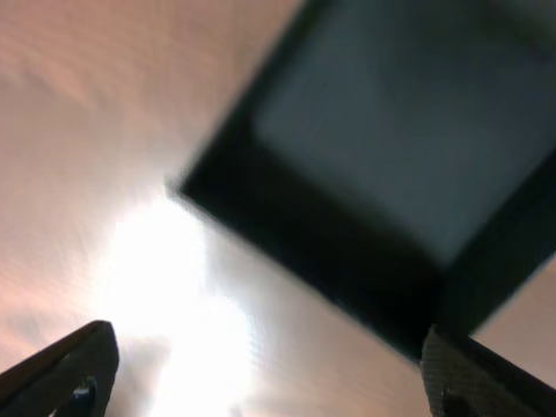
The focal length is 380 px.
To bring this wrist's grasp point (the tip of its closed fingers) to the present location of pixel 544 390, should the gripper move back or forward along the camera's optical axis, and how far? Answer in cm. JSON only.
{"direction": "back", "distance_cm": 3.3}

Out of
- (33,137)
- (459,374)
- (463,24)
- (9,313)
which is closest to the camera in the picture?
(459,374)

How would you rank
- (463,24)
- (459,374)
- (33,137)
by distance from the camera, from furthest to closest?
1. (33,137)
2. (463,24)
3. (459,374)

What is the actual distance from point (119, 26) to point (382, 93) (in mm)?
198

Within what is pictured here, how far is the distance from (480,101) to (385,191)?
89 mm

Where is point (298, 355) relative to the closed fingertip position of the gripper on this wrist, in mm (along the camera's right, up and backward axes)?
(21, -91, -226)

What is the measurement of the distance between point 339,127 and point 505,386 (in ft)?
0.754

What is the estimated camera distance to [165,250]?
1.015 feet

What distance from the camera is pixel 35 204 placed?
12.17 inches

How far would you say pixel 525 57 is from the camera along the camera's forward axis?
25.7 cm

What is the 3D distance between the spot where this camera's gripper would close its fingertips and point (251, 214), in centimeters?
20.2

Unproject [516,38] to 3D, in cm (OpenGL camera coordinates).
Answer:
(16.0, 11.4, -25.5)

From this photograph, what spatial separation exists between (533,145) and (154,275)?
12.05 inches

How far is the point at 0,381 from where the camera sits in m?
0.061

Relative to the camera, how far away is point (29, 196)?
0.308 metres

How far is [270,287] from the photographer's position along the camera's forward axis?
30.9cm

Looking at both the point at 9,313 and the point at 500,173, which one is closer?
the point at 500,173

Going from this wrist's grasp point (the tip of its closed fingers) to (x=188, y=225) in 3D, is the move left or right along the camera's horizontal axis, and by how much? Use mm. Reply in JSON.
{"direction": "left", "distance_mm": 69}

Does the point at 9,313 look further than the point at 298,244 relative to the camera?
Yes

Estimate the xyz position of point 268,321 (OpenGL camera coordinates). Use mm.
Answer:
(-9, -95, -316)

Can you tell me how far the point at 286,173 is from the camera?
286mm

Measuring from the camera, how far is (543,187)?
0.859ft

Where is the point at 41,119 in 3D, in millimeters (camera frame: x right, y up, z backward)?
(-189, 71, -293)

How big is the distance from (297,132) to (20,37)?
8.83 inches

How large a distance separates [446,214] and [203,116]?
19.7cm

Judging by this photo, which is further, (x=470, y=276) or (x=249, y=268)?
(x=249, y=268)

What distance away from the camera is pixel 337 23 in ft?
0.858
